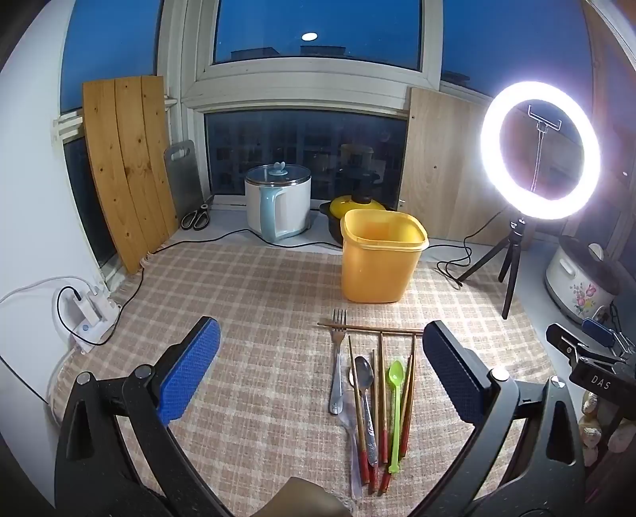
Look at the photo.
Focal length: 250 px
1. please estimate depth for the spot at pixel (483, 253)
64.7 cm
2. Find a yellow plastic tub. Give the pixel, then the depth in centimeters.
(379, 256), 36.8 cm
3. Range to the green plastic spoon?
28.7 cm
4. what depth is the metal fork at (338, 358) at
36.8 cm
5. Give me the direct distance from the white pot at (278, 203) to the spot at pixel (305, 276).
18.3 cm
